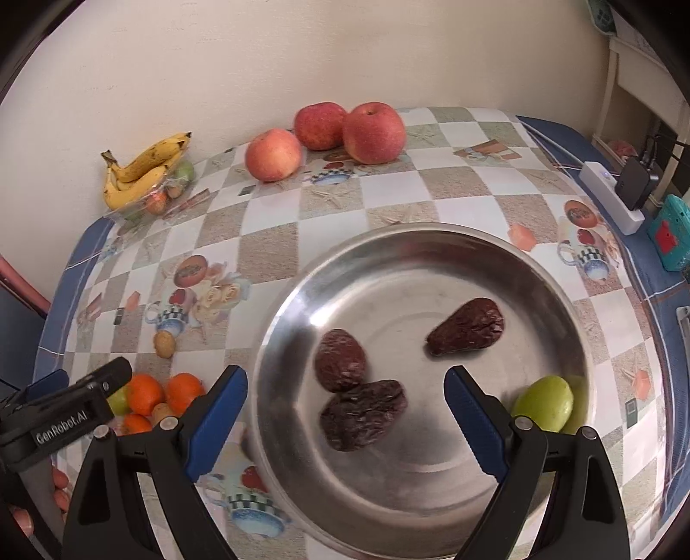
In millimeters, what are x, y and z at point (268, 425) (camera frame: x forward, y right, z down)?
(148, -48, 82)

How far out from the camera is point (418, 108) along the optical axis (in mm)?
339

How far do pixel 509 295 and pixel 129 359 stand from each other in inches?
15.13

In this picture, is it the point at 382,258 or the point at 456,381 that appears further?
the point at 382,258

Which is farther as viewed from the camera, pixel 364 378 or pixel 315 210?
pixel 315 210

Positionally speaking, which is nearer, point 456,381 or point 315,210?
point 456,381

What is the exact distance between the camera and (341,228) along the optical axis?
9.40 inches

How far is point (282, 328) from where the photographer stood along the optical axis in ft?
0.59

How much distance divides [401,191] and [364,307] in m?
0.13

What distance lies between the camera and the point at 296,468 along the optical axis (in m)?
0.14

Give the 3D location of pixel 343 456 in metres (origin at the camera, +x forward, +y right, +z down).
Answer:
(0.153, 0.000, 0.107)

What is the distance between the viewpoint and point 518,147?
276 millimetres

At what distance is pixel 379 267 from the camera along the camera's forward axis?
0.20m

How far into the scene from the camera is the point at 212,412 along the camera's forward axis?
78 millimetres

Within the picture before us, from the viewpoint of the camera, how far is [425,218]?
0.736 ft

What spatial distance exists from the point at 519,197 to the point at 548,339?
15.5 cm

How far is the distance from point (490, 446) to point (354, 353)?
0.340ft

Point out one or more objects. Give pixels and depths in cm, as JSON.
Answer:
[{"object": "steel bowl", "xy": [559, 302], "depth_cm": 14.2}, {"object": "green fruit", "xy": [544, 402], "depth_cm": 11.4}]
